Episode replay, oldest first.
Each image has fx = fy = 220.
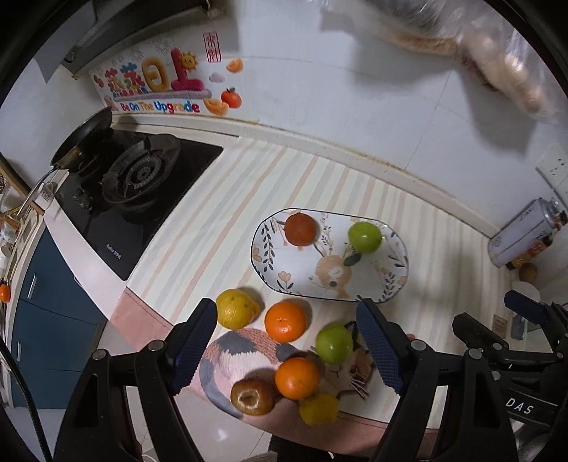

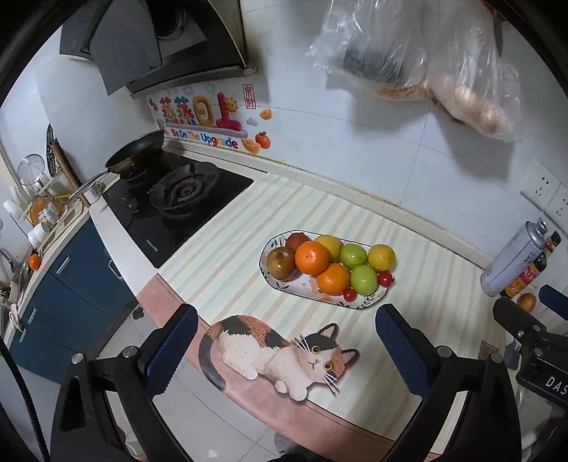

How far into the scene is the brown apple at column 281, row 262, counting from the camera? 41.5 centimetres
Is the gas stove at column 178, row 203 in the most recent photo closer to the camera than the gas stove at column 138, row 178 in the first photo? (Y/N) N
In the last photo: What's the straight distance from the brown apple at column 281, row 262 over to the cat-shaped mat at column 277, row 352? 17.2 centimetres
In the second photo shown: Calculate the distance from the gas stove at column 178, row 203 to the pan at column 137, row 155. 31.5 centimetres
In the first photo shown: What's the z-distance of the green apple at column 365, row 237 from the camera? 34.2 centimetres
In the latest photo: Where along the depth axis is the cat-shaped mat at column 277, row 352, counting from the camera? 36.8 centimetres
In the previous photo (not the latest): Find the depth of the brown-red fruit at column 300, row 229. 34.5 centimetres
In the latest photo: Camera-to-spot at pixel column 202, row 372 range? 34.3 centimetres
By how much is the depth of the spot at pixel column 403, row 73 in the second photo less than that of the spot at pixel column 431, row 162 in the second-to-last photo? 13.4 centimetres
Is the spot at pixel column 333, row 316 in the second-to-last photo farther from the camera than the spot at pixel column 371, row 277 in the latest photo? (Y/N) N
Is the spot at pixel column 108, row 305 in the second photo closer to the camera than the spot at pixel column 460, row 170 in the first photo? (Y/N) N
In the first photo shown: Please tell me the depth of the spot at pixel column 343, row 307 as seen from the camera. 34.4 centimetres
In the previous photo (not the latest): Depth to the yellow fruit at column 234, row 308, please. 28.8 centimetres
